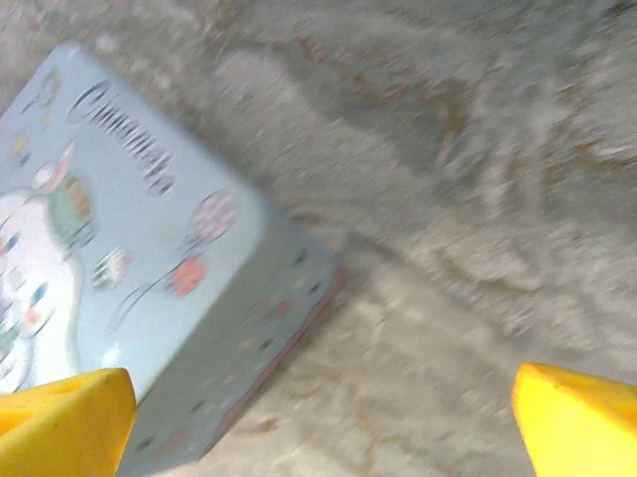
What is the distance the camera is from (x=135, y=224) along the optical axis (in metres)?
0.135

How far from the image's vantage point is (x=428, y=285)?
0.165m

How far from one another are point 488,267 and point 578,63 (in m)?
0.098

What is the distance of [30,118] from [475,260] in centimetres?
21.5

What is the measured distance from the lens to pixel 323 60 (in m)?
0.222

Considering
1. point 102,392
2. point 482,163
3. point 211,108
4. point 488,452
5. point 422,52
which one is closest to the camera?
point 102,392

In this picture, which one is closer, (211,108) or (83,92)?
(83,92)

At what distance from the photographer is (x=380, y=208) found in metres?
0.183

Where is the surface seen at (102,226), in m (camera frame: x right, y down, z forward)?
(-0.080, -0.005, 0.142)

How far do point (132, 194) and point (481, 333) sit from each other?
14.2cm

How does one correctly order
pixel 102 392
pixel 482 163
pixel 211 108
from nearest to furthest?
pixel 102 392
pixel 482 163
pixel 211 108

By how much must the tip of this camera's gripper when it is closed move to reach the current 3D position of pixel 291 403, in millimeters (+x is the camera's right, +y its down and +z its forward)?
(-14, 39, 80)

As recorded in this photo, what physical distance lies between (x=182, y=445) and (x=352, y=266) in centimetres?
10.3

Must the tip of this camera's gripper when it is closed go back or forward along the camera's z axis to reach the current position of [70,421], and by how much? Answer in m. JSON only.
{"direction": "back", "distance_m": 0.021}

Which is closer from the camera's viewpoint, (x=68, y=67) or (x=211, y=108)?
(x=68, y=67)

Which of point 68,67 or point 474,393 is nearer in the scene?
point 474,393

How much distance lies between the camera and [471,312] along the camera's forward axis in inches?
6.11

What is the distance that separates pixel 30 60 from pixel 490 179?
0.421m

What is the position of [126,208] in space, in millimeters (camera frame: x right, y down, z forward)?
(-69, -11, 139)

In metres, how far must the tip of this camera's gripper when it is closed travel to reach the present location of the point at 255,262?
0.041

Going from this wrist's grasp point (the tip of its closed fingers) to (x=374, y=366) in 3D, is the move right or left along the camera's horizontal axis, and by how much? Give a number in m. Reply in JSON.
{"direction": "right", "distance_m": 0.022}

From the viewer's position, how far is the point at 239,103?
0.239m

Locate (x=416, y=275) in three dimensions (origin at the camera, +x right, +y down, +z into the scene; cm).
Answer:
(4.2, 1.6, 16.8)

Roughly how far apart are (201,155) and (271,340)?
0.078m

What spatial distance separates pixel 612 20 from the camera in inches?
6.52

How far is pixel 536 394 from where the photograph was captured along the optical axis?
0.278 feet

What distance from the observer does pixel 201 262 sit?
0.119 metres
